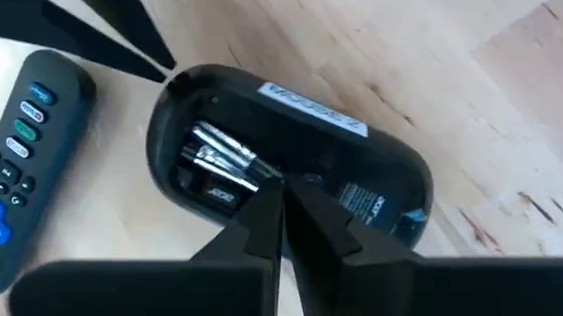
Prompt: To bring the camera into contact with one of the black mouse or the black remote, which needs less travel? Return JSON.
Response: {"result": "the black mouse"}

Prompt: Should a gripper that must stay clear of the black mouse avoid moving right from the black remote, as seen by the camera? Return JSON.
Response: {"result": "yes"}

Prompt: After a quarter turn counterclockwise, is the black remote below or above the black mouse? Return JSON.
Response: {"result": "below"}

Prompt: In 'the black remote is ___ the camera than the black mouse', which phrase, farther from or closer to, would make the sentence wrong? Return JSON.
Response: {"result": "closer to"}

